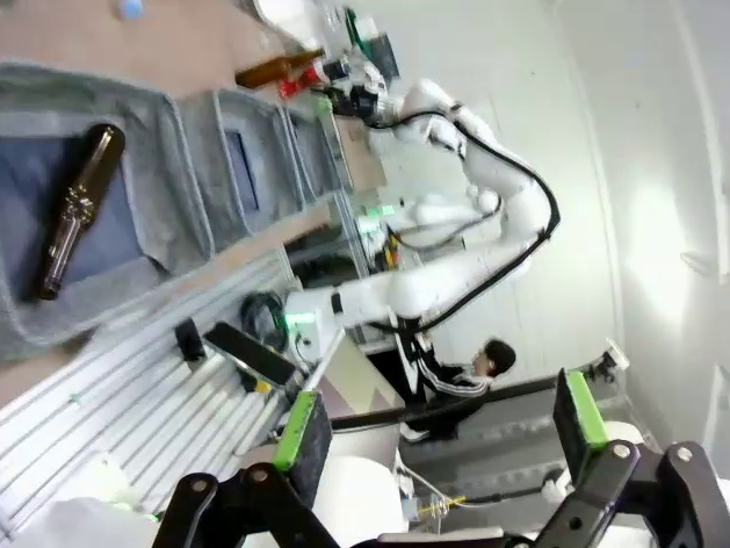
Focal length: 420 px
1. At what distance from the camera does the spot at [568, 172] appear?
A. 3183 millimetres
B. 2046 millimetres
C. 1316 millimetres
A. 3183 millimetres
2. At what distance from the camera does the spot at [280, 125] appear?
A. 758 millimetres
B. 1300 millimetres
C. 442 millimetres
A. 758 millimetres
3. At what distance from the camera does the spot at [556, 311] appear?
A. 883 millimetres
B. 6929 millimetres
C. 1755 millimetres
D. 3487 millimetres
D. 3487 millimetres
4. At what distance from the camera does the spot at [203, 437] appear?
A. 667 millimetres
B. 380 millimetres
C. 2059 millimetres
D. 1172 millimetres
A. 667 millimetres
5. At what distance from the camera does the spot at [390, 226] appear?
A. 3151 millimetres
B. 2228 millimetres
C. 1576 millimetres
B. 2228 millimetres
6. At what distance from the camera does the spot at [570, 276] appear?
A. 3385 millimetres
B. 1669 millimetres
A. 3385 millimetres
